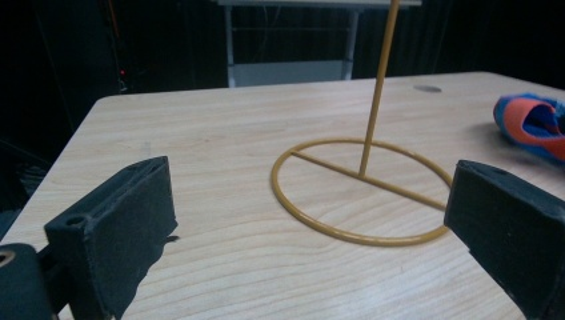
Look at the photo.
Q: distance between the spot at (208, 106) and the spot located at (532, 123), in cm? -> 40.2
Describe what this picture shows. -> A gripper's two dark jaws are over a light wood table holding a gold wire stand, with a blue and orange object at the right edge.
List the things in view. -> A gold wire stand, a blue and orange object, a wooden table, dark gripper jaws and another table behind.
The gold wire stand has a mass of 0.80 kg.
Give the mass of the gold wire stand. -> 0.80 kg
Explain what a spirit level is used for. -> A spirit level is used to check whether a surface is perfectly horizontal or vertical.
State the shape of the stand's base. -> A round ring with a crossbar
